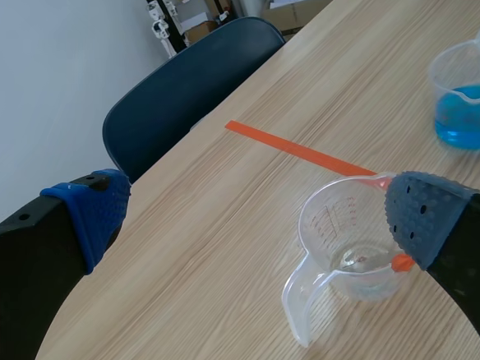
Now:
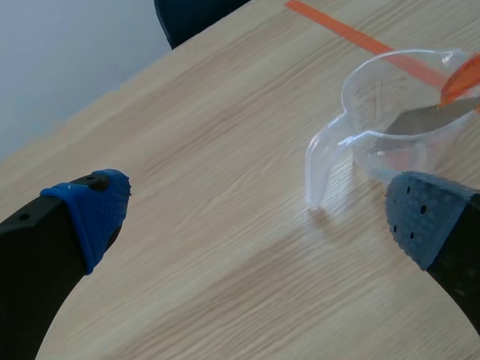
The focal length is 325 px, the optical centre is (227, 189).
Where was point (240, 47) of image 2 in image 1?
[193, 174]
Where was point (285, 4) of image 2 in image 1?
[226, 126]
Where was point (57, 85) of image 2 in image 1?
hidden
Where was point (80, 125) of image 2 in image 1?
hidden
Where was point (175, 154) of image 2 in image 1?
[150, 304]
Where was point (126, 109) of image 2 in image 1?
hidden
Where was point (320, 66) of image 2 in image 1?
[272, 182]
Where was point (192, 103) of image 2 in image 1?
[158, 242]
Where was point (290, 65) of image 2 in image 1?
[244, 186]
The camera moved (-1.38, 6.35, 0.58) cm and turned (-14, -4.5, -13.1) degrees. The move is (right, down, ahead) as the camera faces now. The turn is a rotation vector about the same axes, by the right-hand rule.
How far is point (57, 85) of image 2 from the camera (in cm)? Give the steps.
In image 1: hidden, so can't triangulate
Estimated depth: about 73.5 cm
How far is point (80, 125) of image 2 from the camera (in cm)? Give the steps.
In image 1: hidden, so can't triangulate
Estimated depth: about 51.4 cm
